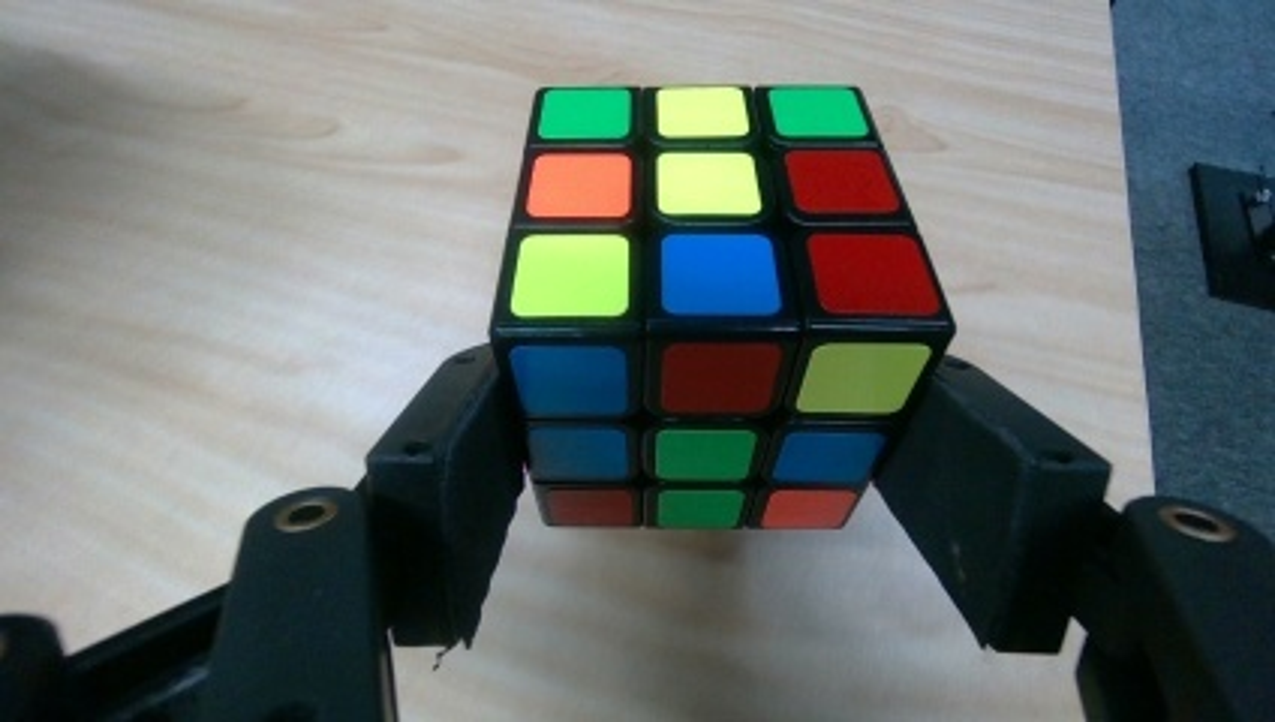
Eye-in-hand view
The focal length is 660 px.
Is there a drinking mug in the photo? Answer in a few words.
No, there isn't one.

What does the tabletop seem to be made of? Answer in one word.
Wood

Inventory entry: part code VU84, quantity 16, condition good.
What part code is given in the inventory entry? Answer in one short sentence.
The part code is VU84.

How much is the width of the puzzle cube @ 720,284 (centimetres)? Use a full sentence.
The puzzle cube @ 720,284 is approximately 5.0 cm in width.

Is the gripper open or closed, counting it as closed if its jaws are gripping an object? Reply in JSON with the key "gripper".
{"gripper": "closed"}

